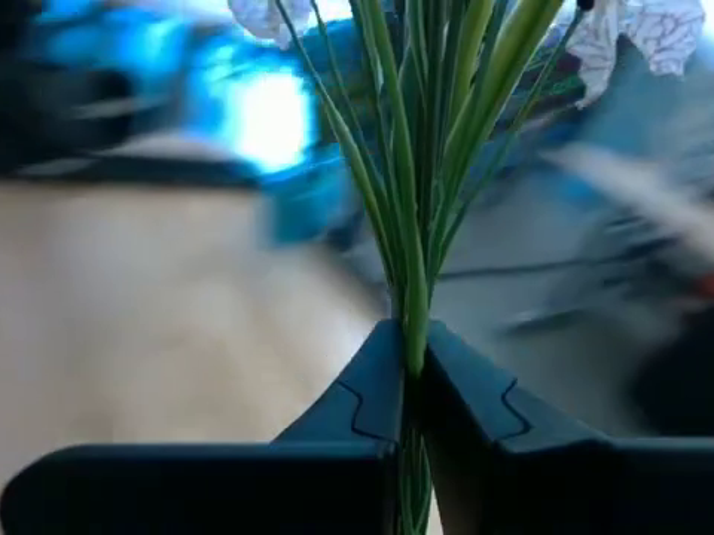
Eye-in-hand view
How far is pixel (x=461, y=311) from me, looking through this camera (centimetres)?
222.3 centimetres

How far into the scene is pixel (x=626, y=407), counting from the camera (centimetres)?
204.6 centimetres

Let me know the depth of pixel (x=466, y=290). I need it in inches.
94.1 inches

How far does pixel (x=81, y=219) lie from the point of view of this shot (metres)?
0.544 metres

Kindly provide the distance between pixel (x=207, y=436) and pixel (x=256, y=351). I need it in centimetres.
10.5 centimetres

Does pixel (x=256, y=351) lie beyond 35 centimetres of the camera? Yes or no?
yes

